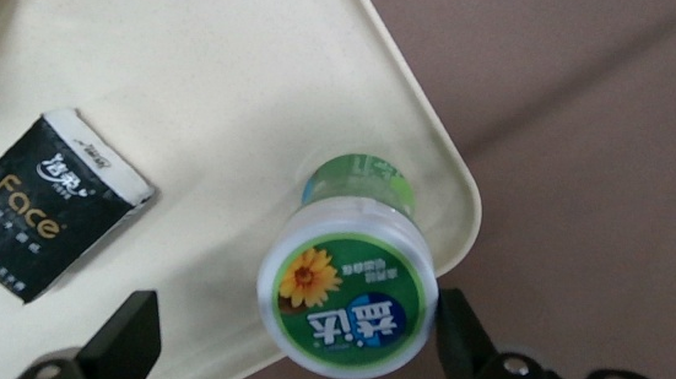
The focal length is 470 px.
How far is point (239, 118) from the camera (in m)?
0.21
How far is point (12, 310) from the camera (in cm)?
23.9
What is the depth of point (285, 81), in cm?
21.0
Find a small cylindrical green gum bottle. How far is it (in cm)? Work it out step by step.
Location: (347, 293)
Edges: (256, 294), (427, 248)
Span in the image = √((427 − 256)² + (294 − 248)²) = 177 px
Real span ≈ 5.2 cm
Depth = focal length × real span ÷ span in the image = 470 × 5.2 ÷ 177 = 13.8 cm
